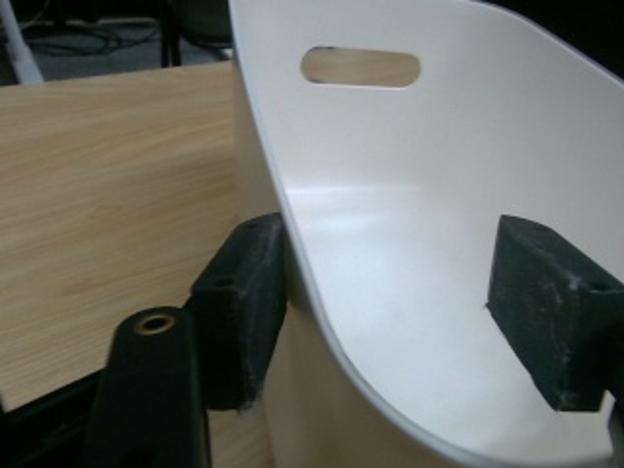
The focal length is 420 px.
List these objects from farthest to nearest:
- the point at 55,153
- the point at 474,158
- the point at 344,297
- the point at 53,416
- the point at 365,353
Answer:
the point at 55,153 → the point at 474,158 → the point at 344,297 → the point at 365,353 → the point at 53,416

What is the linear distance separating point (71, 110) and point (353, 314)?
1.002ft

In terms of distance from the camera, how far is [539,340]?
3.09 inches

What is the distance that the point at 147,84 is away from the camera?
428mm

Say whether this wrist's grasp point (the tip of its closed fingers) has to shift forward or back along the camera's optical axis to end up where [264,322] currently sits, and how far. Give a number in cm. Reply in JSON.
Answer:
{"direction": "back", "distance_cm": 3.0}

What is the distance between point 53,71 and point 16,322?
167.1cm

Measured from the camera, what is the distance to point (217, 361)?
74 millimetres

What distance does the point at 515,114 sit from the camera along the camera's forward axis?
0.261 m

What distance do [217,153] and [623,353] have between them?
0.336m

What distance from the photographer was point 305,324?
3.58 inches

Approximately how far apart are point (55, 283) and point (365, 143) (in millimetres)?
213

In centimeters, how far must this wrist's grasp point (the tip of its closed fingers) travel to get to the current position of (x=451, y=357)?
14.9

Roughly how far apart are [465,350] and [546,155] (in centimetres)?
12.9

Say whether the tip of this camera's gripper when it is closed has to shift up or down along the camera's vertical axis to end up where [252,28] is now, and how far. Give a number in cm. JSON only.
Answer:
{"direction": "up", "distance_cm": 12.9}

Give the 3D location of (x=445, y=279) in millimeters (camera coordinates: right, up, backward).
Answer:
(88, -30, -270)

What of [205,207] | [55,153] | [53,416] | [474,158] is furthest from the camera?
[55,153]

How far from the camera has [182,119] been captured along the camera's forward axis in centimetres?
39.1

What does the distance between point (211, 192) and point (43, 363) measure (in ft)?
0.503

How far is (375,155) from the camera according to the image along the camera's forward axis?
0.310 metres

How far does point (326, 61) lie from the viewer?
531mm

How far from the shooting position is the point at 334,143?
11.99 inches

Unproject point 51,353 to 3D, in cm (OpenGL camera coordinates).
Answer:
(-13.0, -6.0, -22.4)

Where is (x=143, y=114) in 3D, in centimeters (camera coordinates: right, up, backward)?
(-14.8, 10.6, -39.0)

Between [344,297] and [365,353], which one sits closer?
[365,353]

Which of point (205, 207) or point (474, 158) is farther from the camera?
point (205, 207)

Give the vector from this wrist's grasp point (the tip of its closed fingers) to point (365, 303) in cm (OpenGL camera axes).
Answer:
(1.3, -3.5, -14.5)

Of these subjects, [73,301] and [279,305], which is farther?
[73,301]
